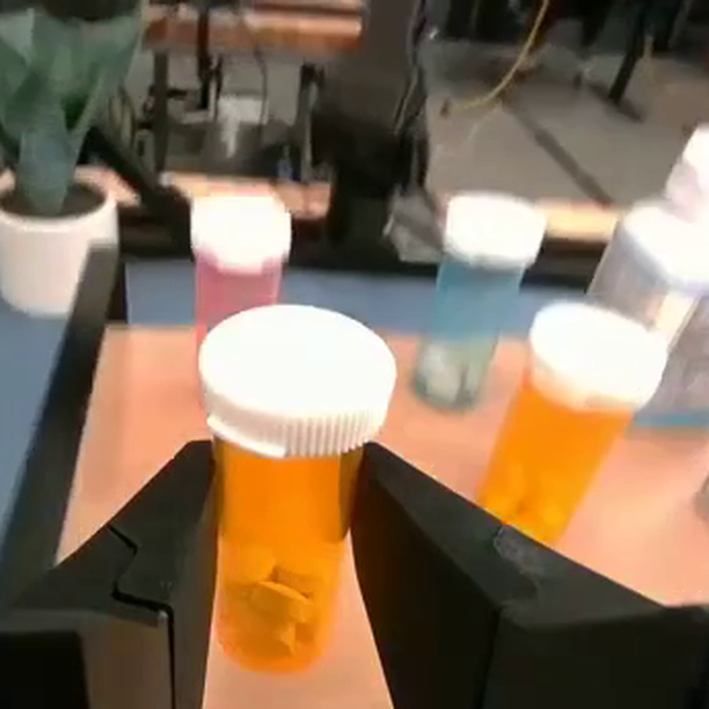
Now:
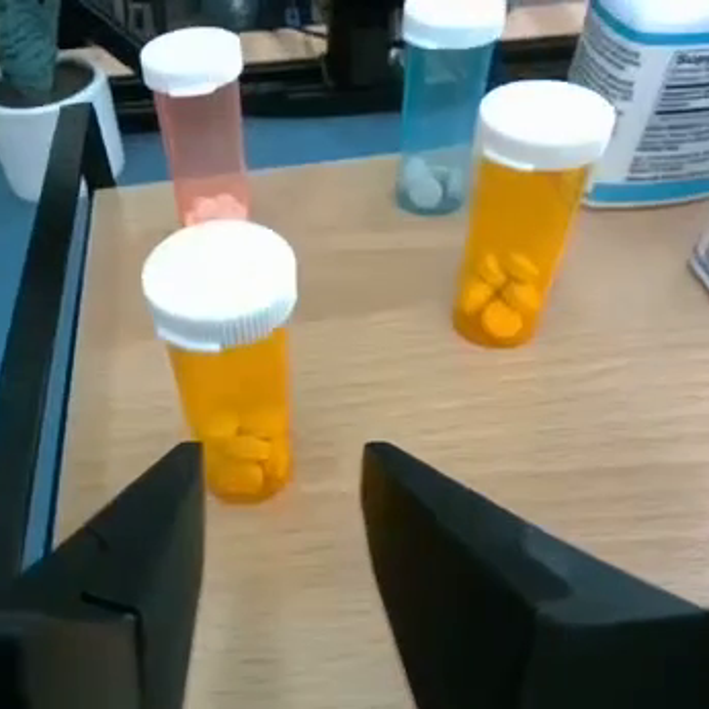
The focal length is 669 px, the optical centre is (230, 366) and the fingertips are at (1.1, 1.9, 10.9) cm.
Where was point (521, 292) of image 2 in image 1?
[545, 511]
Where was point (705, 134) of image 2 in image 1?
out of view
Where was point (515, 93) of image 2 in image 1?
[568, 322]
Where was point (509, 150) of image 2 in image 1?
[559, 377]
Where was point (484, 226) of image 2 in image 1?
[515, 438]
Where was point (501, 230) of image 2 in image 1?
[532, 445]
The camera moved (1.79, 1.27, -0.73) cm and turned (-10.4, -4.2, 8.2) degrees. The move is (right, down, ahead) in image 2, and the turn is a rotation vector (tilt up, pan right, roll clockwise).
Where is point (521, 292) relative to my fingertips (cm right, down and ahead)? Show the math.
Match in image 1: (545, 511)
Lens distortion: small
With the camera's turn undone = (545, 511) rotated by (10.4, 4.2, -8.2) degrees = (611, 340)
Parallax in x = 611 - 521 = 90 px
Pixels from centre = 611 - 230 = 381 px
Depth = (focal length * move right - pixels from centre * move ahead) / parallax = (669 * 1.79 - 381 * (-0.73)) / 90 = (1197.51 - (-278.13)) / 90 = 1475.64 / 90 = 16.4 cm
Right of the camera = (x - centre x) * depth / focal length = (521 - 230) * 16.4 / 669 = 7.1 cm
Down from the camera = (y - centre y) * depth / focal length = (292 - 366) * 16.4 / 669 = -1.8 cm
Offset = (right, down, depth) - fingertips = (7.1, -1.8, 16.4) - (1.1, 1.9, 10.9) = (6.0, -3.7, 5.5) cm
Between the fingers? no
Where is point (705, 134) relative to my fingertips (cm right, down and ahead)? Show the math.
Match in image 1: out of view, so can't triangulate
Depth by eye ≈ 18.5 cm
Right of the camera ≈ 13.4 cm
Down from the camera ≈ -6.5 cm
Offset = (right, down, depth) - fingertips = (13.4, -6.5, 18.5) - (1.1, 1.9, 10.9) = (12.3, -8.4, 7.6) cm
Between the fingers? no
